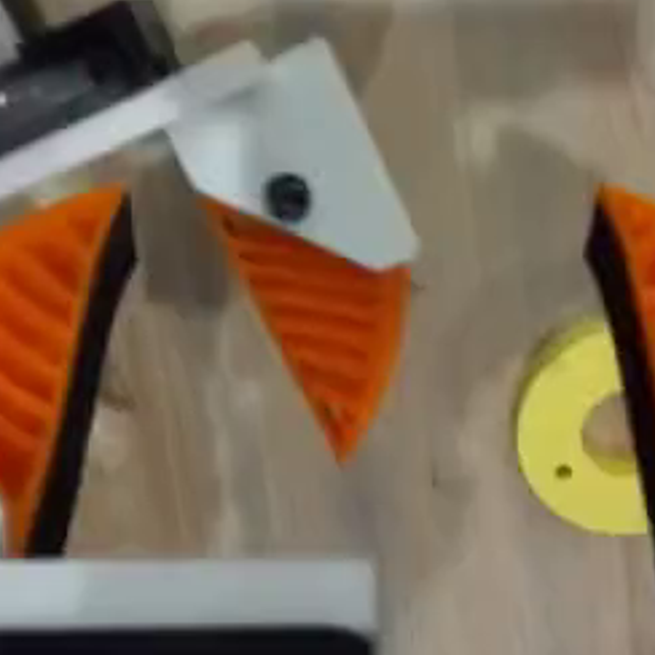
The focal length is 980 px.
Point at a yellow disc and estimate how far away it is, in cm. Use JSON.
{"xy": [583, 484], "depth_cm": 40.0}
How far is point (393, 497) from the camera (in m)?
0.418
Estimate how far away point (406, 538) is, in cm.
42.1
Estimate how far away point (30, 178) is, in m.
0.201
